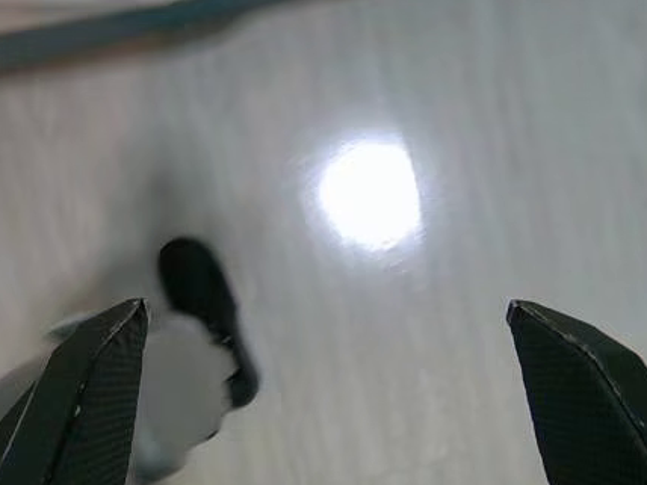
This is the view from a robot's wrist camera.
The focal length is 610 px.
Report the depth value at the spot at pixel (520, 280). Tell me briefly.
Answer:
0.672 m or so.
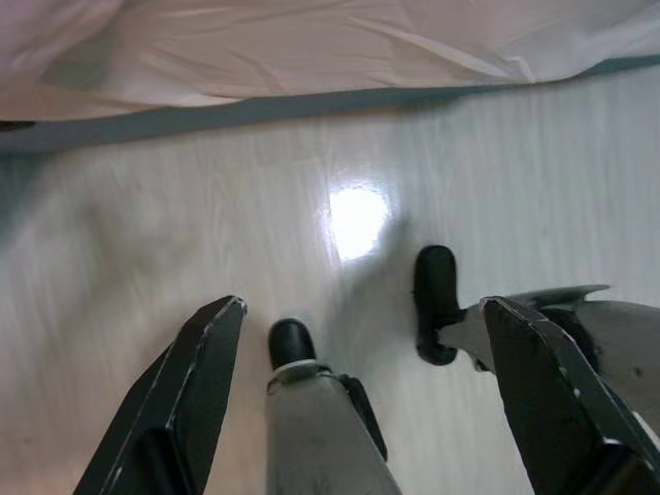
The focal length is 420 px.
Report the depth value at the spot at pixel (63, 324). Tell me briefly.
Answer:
0.603 m or so.
